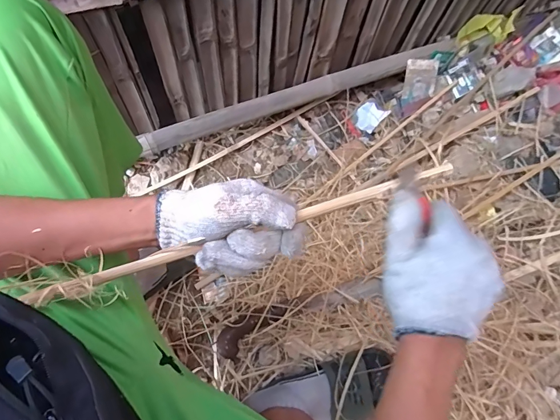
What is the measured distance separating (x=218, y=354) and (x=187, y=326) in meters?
0.086

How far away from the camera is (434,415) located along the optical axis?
0.311m

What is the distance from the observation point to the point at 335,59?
88.8 cm

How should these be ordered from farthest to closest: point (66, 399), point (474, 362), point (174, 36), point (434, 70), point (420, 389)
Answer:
point (434, 70) → point (474, 362) → point (174, 36) → point (420, 389) → point (66, 399)

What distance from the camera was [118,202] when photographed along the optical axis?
14.40 inches

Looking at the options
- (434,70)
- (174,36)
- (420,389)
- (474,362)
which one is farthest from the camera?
(434,70)

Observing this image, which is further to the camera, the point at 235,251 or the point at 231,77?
the point at 231,77

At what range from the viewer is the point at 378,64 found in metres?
0.947

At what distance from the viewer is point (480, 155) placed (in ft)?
3.076

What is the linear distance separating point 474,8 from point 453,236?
80.8 centimetres

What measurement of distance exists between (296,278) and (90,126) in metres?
0.494

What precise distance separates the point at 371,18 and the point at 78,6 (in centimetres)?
56.9

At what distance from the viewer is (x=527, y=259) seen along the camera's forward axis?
85.4 cm

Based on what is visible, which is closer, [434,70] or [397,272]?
[397,272]

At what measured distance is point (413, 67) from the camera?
95.5 centimetres

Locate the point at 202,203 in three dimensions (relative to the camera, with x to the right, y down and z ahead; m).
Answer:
(-0.077, -0.005, 0.355)

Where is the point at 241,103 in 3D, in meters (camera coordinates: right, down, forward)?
(-0.091, -0.232, 0.843)

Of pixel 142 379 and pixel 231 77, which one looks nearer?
pixel 142 379

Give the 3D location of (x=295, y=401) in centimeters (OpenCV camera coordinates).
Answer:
(2.4, 33.7, 64.8)

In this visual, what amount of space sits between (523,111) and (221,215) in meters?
0.882

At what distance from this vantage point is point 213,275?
79.7 cm

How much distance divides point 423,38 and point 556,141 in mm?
380

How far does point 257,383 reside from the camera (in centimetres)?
72.2
